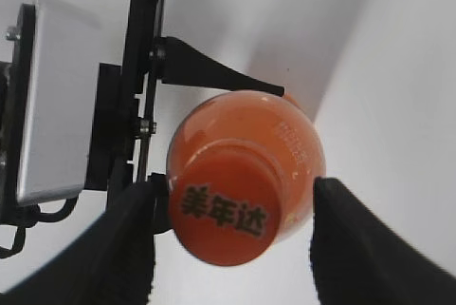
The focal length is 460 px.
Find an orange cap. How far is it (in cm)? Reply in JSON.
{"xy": [224, 203], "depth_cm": 11.7}
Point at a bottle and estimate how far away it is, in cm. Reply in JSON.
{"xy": [246, 160], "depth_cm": 11.9}
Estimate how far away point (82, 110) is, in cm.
16.7
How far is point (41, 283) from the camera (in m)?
0.075
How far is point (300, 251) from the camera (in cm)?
35.6
